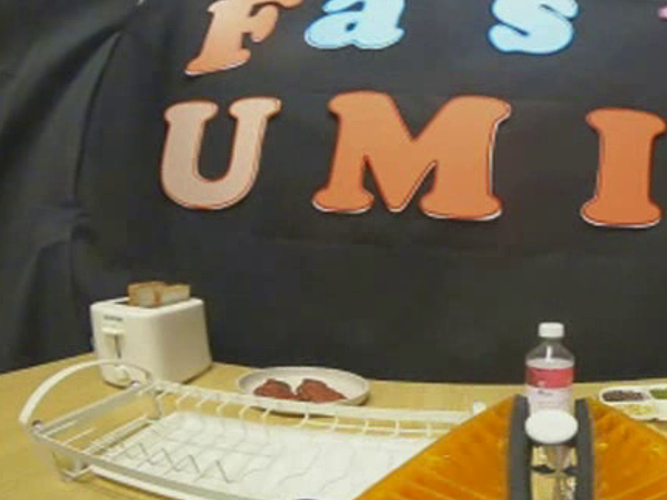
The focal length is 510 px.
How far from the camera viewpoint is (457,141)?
0.88m

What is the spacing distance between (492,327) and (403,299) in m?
0.17

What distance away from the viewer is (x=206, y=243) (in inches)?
40.88

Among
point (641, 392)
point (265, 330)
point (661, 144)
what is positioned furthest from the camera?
point (265, 330)

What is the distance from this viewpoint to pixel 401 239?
90.6cm

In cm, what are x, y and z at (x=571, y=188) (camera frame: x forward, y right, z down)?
(81.3, 41.4, -12.7)

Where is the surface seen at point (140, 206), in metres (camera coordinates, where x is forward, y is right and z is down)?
(1.100, -0.453, -0.101)

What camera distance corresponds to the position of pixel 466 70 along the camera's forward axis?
0.89 metres

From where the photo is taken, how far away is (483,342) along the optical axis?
0.85 metres

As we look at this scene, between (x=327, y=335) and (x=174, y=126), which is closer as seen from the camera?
(x=327, y=335)

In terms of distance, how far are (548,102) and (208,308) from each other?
814mm

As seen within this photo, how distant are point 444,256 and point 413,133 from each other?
266 millimetres

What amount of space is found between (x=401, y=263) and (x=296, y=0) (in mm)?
716

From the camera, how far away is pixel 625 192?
2.559ft

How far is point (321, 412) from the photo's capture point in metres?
0.59

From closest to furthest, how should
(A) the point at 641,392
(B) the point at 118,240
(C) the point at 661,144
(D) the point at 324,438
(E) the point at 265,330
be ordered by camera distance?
(D) the point at 324,438 → (A) the point at 641,392 → (C) the point at 661,144 → (E) the point at 265,330 → (B) the point at 118,240

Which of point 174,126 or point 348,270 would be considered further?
point 174,126

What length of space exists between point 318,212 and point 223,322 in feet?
1.05

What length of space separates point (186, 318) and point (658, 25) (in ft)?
3.56

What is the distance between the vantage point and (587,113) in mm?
810

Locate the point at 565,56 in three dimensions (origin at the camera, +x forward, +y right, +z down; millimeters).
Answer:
(830, 418, -433)

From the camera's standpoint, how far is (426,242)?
891 millimetres
